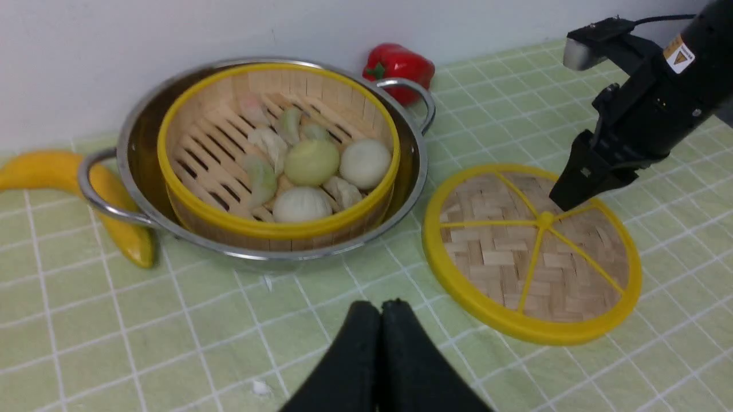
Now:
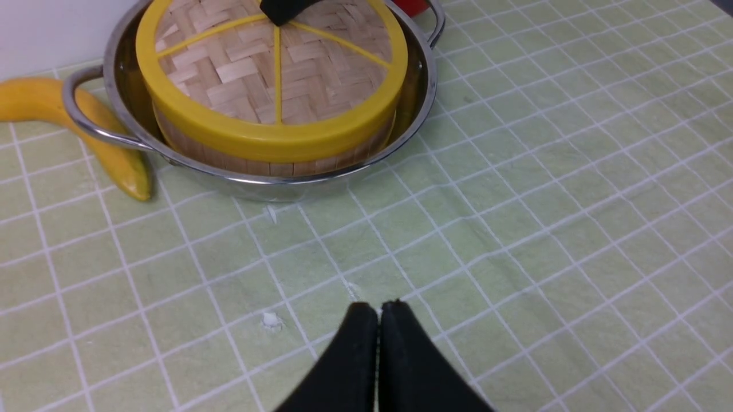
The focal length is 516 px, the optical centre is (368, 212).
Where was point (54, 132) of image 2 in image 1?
[66, 199]
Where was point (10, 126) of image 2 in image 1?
[25, 192]
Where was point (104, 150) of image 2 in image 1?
[112, 218]
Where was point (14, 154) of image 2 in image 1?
[26, 220]
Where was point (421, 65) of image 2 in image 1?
[413, 149]
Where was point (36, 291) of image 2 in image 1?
[35, 352]
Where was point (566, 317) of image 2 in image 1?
[548, 393]
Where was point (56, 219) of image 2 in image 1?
[61, 282]
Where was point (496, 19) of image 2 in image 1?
[485, 107]
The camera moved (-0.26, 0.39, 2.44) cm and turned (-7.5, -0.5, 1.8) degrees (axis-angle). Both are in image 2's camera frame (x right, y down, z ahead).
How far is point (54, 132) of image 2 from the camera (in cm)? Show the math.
Same point in image 1: (66, 199)
Lens distortion: small
Without the rotation = (66, 199) rotated by (7.5, 0.5, -1.8) degrees = (67, 141)
Shift in x = 67 - 54 = 13 px
Pixels from centre = 67 - 368 = -301 px
Depth = (focal length * move right - pixels from centre * move ahead) / shift = (516 * (-0.26) - (-301) * 2.44) / 13 = (-134.16 - (-734.44)) / 13 = 600.28 / 13 = 46.2 cm
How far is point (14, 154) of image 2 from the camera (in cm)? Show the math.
Same point in image 1: (26, 220)
Lens distortion: small
Without the rotation = (26, 220) rotated by (7.5, 0.5, -1.8) degrees = (30, 163)
Shift in x = 30 - 14 = 16 px
Pixels from centre = 30 - 368 = -338 px
Depth = (focal length * move right - pixels from centre * move ahead) / shift = (516 * (-0.26) - (-338) * 2.44) / 16 = (-134.16 - (-824.72)) / 16 = 690.56 / 16 = 43.2 cm
